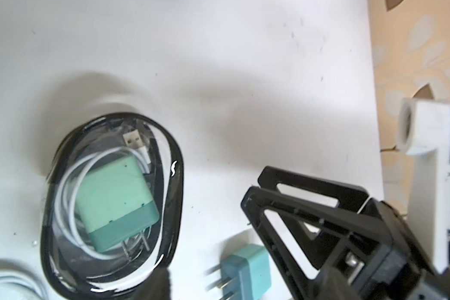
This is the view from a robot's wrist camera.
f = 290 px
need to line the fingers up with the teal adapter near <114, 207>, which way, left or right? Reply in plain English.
From the hand's current position, the teal adapter near <114, 207> is to the left.

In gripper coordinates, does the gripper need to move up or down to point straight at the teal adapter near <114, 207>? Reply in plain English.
In gripper coordinates, pointing straight at the teal adapter near <114, 207> requires the gripper to move down.

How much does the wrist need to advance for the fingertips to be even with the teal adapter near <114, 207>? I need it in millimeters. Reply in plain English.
The gripper's remaining advance to be level with the teal adapter near <114, 207> is 75 millimeters.

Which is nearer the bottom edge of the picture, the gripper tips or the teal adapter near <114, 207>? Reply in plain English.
The gripper tips are nearer the bottom of the picture than the teal adapter near <114, 207>.

